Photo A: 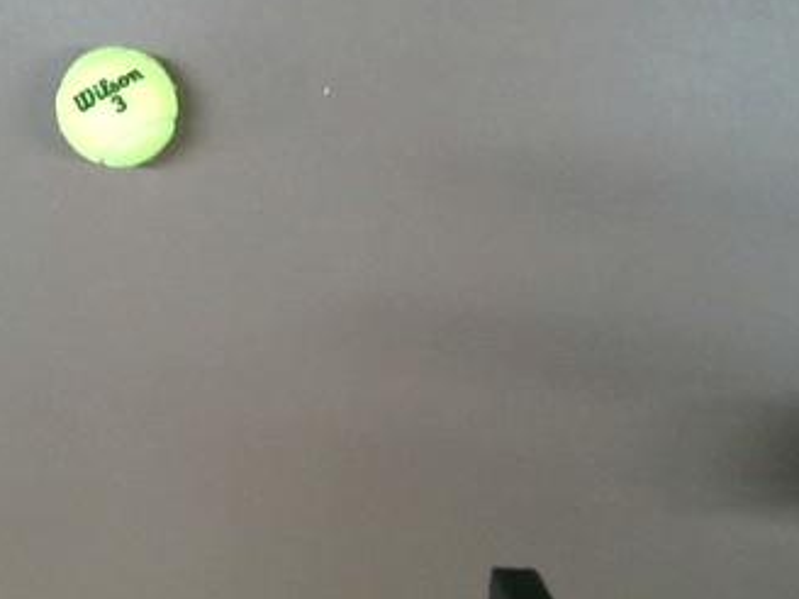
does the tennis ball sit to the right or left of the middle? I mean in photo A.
left
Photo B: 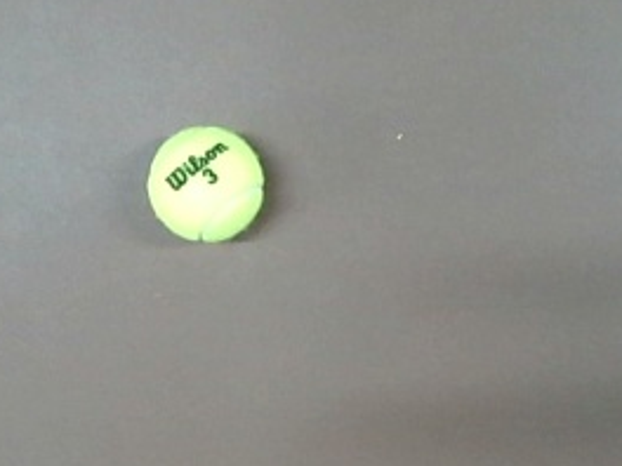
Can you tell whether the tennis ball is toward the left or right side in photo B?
left
